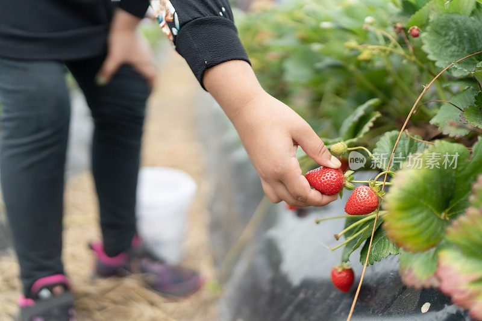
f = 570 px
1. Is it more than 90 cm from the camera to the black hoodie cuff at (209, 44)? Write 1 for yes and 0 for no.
0
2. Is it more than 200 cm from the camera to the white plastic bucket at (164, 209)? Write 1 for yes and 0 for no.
0
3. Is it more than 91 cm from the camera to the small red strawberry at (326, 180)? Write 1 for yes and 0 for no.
0
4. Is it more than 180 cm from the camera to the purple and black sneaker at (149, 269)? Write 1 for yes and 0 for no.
0
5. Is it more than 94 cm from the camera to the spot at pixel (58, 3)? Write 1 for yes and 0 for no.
0
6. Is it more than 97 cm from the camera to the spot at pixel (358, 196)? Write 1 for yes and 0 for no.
0
